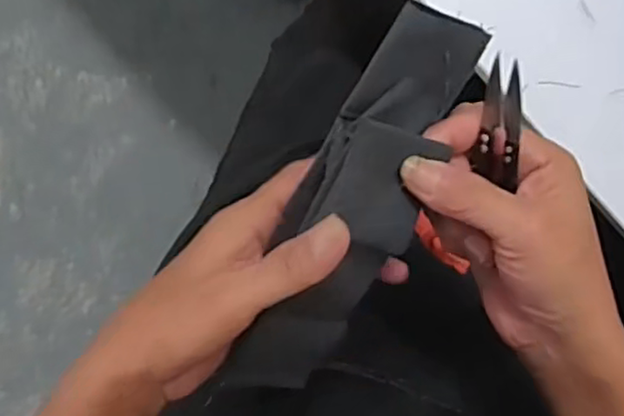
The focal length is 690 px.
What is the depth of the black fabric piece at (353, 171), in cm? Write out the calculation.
Endpoints: (460, 20), (260, 387)
Actual span ≈ 17.9 cm
Span in the image = √((460 - 260)² + (387 - 20)²) = 418 px
Depth = focal length · actual span / span in the image = 690 · 17.9 / 418 = 29.5 cm
